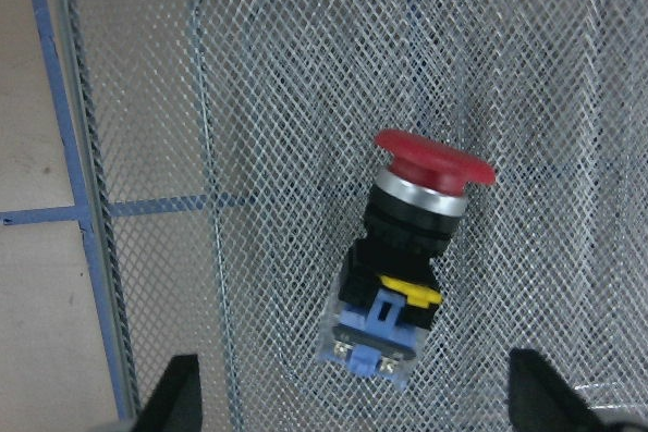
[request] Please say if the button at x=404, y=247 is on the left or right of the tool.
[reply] right
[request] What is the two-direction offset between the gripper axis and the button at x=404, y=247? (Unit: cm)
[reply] 2.3cm right, then 2.8cm up
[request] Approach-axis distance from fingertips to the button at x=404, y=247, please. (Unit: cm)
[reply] 3.8cm
